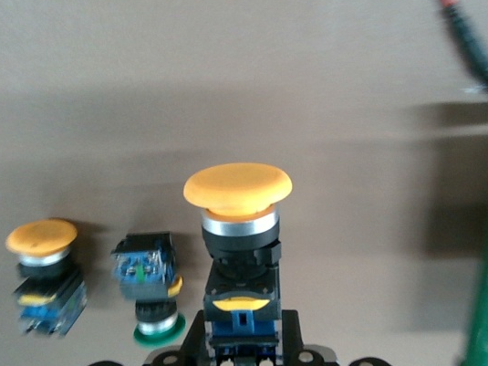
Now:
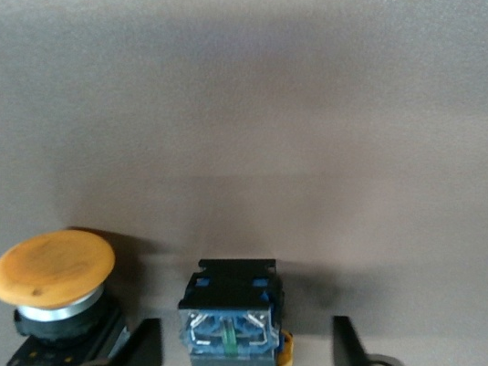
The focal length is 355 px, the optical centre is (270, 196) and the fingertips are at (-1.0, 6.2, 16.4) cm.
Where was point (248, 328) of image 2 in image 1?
[149, 263]
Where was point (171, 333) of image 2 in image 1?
[110, 275]
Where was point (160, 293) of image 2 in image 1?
[105, 258]
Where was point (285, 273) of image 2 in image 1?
[175, 239]
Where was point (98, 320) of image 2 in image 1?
[67, 269]
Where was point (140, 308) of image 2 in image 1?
[93, 269]
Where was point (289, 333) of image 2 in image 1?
[180, 276]
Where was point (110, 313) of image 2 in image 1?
[74, 269]
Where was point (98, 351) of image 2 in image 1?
[66, 289]
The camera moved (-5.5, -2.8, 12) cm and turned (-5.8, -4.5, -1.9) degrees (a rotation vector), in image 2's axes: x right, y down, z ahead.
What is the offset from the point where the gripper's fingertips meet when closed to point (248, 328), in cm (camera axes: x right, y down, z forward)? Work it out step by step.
In image 1: (149, 263)
Lens distortion: small
Without the rotation = (149, 263) rotated by (5.8, 4.5, 1.9) degrees = (179, 222)
Shift in y = 222 - 328 = -106 px
Pixels from centre = 222 - 196 = 26 px
Depth = (focal length * move down - pixels from centre * move ahead) / shift = (355 * (-2.8) - 26 * 12) / (-106) = (-994 - 312) / (-106) = -1306 / (-106) = 12.3 cm
Right of the camera = (x - centre x) * depth / focal length = (248 - 270) * 12.3 / 355 = -0.8 cm
Down from the camera = (y - centre y) * depth / focal length = (328 - 196) * 12.3 / 355 = 4.6 cm
From the fingertips = (right, down, depth) - fingertips = (-0.8, 4.6, 12.3) - (-1.0, 6.2, 16.4) = (0.2, -1.6, -4.1) cm
Between the fingers? no
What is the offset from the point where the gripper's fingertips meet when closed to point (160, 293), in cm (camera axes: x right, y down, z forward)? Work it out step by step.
In image 1: (105, 258)
Lens distortion: small
Without the rotation = (105, 258) rotated by (5.8, 4.5, 1.9) degrees = (138, 215)
Shift in y = 215 - 293 = -78 px
Pixels from centre = 215 - 196 = 19 px
Depth = (focal length * move down - pixels from centre * move ahead) / shift = (355 * (-2.8) - 19 * 12) / (-78) = (-994 - 228) / (-78) = -1222 / (-78) = 15.7 cm
Right of the camera = (x - centre x) * depth / focal length = (160 - 270) * 15.7 / 355 = -4.9 cm
Down from the camera = (y - centre y) * depth / focal length = (293 - 196) * 15.7 / 355 = 4.3 cm
From the fingertips = (right, down, depth) - fingertips = (-4.9, 4.3, 15.7) - (-1.0, 6.2, 16.4) = (-3.9, -1.9, -0.7) cm
Between the fingers? no
